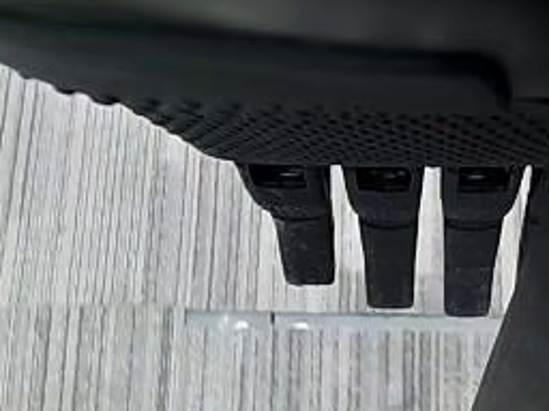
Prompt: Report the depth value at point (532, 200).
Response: about 6.9cm

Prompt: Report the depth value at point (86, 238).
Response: about 66.3cm

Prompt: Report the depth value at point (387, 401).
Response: about 55.8cm

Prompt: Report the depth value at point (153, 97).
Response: about 7.3cm

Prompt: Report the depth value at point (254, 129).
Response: about 8.3cm

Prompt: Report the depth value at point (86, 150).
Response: about 69.2cm

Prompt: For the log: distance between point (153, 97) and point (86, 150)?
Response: about 64.0cm

